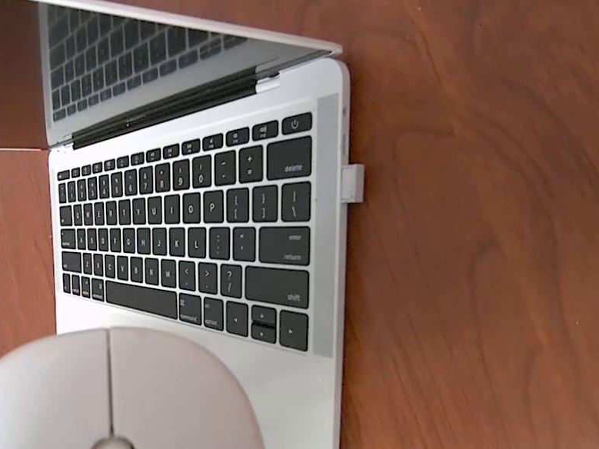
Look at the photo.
When you look at this photo, can you tell me which of the two, point (x=307, y=109) or point (x=508, y=134), is positioned farther away from the camera that took it?
Point (x=307, y=109)
When you look at this photo, can you tell me which of the two, point (x=330, y=227) or point (x=540, y=371), is positioned farther away from the camera that took it?
Point (x=330, y=227)
When you look at this photo, can you tell me which of the two, point (x=191, y=143) or point (x=371, y=41), is positioned farther away from the camera that took it?
Point (x=191, y=143)
What's the spatial distance between point (x=237, y=231) and point (x=307, y=109)? I need it in cm.
Approximately 6.8 cm
Checking: how far is point (x=191, y=143) from point (x=508, y=134)? I need it in cm.
Approximately 16.4 cm
What's the distance to point (x=237, y=231) from the camera position? I need it in cm.
Approximately 28.6 cm
Can you estimate how far point (x=330, y=227) is from point (x=540, y=371)? I need it in cm.
Approximately 9.1 cm
